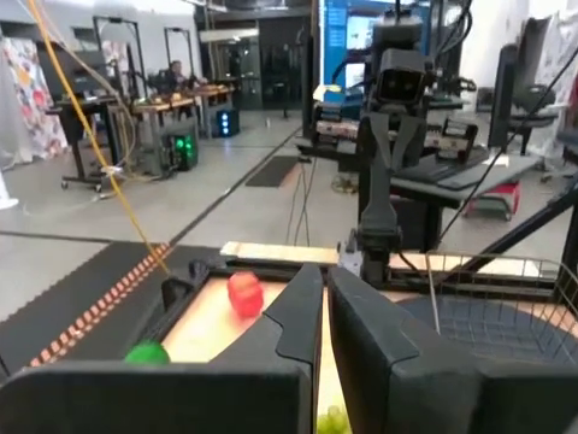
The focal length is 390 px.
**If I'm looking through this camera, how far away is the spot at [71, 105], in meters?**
4.003

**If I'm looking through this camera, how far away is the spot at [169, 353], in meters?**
0.646

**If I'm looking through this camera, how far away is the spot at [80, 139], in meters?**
4.333

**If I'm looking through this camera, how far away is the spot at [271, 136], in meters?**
6.108

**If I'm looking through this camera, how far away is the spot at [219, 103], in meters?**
6.181

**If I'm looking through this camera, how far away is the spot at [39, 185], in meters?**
4.574

